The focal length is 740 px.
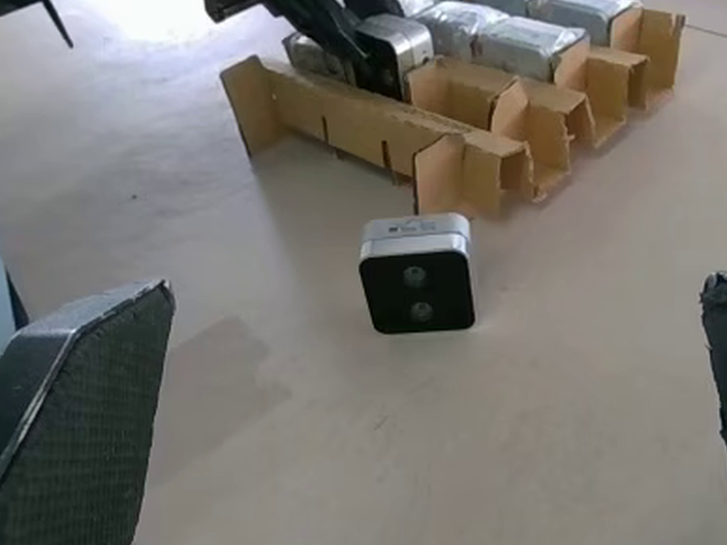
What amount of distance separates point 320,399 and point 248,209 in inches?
5.20

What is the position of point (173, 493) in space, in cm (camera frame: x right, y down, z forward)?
(-6.3, 7.4, 25.0)

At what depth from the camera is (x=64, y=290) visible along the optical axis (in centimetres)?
34.8

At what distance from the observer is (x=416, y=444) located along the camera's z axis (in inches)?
9.65

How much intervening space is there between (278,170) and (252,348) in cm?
12.8

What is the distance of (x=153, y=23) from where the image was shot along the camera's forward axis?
59.1 centimetres

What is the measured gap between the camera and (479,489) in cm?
22.7

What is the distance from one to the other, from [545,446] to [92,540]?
0.183 metres

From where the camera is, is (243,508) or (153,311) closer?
(153,311)

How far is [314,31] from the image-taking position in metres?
0.360

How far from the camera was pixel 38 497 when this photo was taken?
64 mm

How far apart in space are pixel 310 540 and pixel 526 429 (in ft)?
0.250

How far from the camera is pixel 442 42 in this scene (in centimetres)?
37.9

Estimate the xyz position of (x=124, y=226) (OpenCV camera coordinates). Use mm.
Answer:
(-121, -24, 378)

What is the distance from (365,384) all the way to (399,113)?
138 mm

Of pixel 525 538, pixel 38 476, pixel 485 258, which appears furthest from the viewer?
pixel 485 258

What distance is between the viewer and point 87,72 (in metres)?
0.539

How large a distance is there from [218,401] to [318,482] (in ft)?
0.185

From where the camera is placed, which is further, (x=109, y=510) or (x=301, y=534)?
(x=301, y=534)

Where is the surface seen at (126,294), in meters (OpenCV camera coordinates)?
(-0.029, 0.003, 0.091)

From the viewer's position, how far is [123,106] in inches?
18.94

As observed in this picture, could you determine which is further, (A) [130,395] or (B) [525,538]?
(B) [525,538]

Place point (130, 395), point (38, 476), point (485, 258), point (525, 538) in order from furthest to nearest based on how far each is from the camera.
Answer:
point (485, 258), point (525, 538), point (130, 395), point (38, 476)
